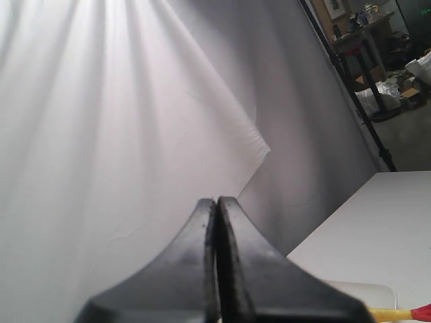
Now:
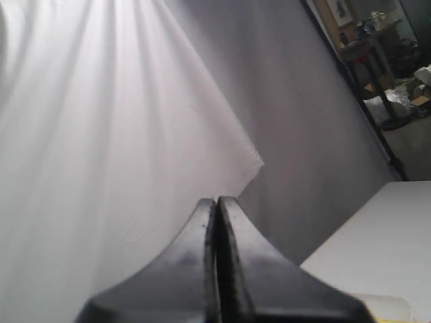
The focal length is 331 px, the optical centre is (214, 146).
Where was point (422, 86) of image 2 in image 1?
[412, 78]
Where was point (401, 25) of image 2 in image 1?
[393, 18]
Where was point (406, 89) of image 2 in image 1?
[396, 82]
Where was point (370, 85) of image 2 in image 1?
[361, 77]
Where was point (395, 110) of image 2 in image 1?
[385, 102]
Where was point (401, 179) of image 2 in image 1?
[389, 169]
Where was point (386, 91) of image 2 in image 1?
[377, 84]
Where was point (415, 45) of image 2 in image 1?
[407, 38]
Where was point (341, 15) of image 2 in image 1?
[335, 8]
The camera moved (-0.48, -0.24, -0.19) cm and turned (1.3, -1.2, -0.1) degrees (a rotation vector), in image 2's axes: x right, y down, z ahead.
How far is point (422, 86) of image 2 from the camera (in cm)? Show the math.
Match in image 1: (412, 78)
Lens distortion: small
Without the rotation = (412, 78) rotated by (-1.3, 1.2, 0.1) degrees = (421, 85)
Shift in x = 421 - 422 = -1 px, too small to triangulate
Depth by eye ~ 236.9 cm
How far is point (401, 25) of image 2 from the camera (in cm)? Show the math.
Match in image 1: (393, 18)
Lens distortion: small
Without the rotation = (393, 18) rotated by (-1.3, 1.2, 0.1) degrees = (401, 25)
Shift in x = 401 - 401 = 0 px, too small to triangulate
Depth by eye ~ 333.3 cm
